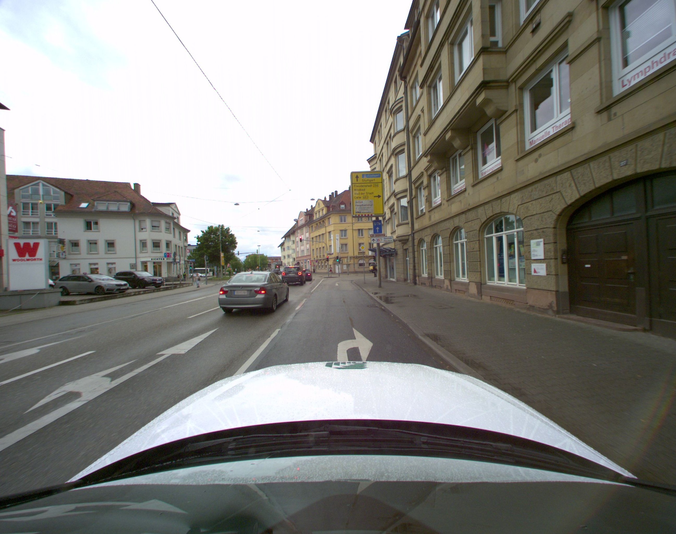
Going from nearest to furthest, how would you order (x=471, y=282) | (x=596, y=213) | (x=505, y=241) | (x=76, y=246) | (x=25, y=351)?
(x=25, y=351) < (x=596, y=213) < (x=505, y=241) < (x=471, y=282) < (x=76, y=246)

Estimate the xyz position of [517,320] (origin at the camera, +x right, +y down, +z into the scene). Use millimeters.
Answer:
(4273, 1317, 6178)

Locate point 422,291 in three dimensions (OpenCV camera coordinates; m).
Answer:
(4.18, 1.37, 13.34)

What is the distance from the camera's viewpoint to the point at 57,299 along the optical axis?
45.1 feet

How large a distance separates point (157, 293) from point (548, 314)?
24241 mm

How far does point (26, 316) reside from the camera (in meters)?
10.7

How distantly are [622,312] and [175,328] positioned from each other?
10.1 metres

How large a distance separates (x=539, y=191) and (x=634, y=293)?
2.96 meters

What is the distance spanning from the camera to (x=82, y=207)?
1534 inches

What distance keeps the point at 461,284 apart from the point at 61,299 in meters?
20.9

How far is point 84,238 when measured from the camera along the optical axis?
127ft

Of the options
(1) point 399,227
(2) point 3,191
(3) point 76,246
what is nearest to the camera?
(1) point 399,227

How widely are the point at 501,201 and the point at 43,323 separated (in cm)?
1597

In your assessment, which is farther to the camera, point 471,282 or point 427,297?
point 427,297

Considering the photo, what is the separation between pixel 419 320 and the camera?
689 cm

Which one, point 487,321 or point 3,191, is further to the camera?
point 3,191

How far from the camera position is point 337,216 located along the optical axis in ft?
188

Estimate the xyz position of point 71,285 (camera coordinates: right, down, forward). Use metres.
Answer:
(-18.84, 1.36, 17.58)

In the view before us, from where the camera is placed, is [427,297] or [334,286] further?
[334,286]

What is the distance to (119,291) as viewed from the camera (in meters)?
17.9

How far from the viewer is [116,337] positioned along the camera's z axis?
19.3 ft

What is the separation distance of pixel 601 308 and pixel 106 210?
55636 millimetres

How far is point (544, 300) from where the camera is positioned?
255 inches
